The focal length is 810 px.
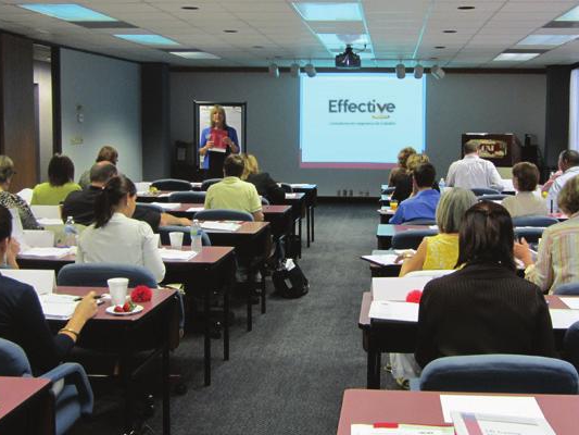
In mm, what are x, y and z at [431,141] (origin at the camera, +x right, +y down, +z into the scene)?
(2924, -1551, 16538)

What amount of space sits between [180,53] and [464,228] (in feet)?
37.8

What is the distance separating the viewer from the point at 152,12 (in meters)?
8.48

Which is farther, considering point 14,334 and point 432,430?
point 14,334

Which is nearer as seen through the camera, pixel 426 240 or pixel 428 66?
pixel 426 240

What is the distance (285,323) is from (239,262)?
622mm

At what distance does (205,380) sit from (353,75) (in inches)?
471

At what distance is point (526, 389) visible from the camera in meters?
2.37

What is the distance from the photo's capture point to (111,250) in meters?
4.46

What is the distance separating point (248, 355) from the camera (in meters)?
5.68

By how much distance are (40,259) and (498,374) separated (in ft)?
11.2

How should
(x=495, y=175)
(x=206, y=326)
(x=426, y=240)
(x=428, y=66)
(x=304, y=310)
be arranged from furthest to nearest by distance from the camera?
(x=428, y=66)
(x=495, y=175)
(x=304, y=310)
(x=206, y=326)
(x=426, y=240)

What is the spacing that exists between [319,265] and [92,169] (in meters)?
3.95

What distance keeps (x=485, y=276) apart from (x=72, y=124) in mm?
10871

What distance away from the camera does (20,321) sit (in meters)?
2.88

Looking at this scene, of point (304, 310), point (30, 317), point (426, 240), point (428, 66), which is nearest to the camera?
point (30, 317)

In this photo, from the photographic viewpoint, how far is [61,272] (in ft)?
13.4

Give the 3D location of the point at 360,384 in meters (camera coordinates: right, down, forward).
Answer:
(0.44, 1.04, 5.03)

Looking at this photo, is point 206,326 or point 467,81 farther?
point 467,81

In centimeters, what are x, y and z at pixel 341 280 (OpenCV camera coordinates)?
(55, 65, 842)

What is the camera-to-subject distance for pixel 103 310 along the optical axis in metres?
3.50

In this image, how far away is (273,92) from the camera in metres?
16.7

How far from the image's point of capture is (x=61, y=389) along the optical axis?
120 inches
